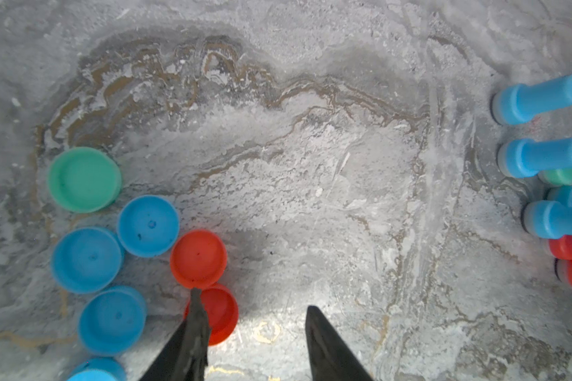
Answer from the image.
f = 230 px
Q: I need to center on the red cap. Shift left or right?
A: left
